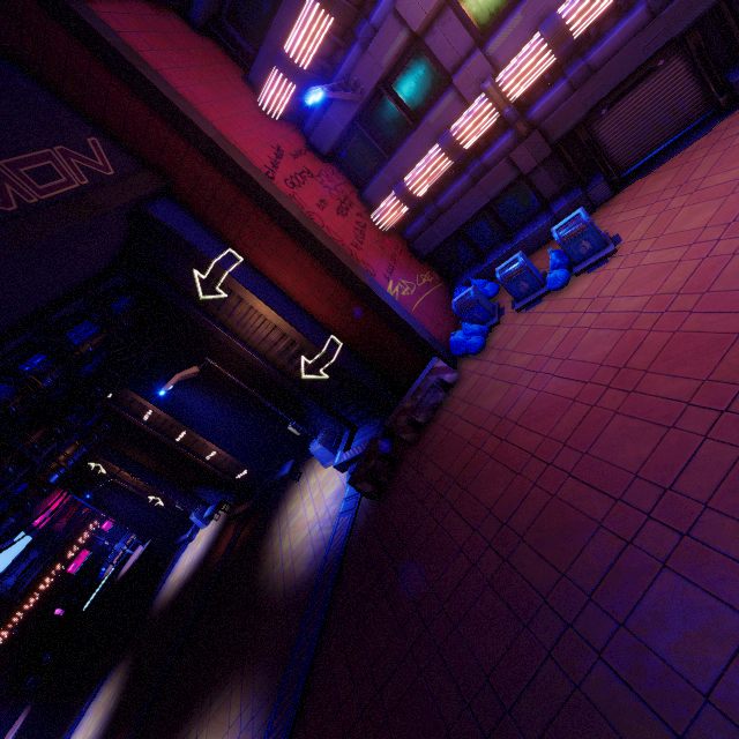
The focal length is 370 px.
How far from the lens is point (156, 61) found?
8844mm

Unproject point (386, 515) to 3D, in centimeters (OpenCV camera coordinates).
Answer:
(42, 365, 923)

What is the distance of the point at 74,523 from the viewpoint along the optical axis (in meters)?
33.9

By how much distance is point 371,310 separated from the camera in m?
10.9

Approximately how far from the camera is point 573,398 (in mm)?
7117

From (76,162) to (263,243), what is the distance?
4334 mm

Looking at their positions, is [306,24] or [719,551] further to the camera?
[306,24]

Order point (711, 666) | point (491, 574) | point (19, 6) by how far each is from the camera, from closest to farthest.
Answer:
point (711, 666)
point (491, 574)
point (19, 6)

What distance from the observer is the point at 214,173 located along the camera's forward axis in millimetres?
9359

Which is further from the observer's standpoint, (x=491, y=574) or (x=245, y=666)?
(x=245, y=666)

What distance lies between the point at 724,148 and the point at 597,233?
10.2ft

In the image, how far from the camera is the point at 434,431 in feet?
32.8

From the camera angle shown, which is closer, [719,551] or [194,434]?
[719,551]

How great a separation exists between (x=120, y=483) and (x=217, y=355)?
15230 millimetres

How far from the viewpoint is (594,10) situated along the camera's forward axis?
8203 mm

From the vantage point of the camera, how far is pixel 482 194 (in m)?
11.6

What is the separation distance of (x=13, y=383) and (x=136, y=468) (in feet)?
48.8

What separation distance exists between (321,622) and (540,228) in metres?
12.7

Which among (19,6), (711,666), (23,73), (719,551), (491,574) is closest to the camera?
(711,666)

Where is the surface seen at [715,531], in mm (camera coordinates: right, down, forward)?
(4003, 1878, 4277)

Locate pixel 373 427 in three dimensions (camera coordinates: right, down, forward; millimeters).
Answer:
(138, 1987, 12594)

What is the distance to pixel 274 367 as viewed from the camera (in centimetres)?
1237

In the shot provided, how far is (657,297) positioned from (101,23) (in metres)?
12.9
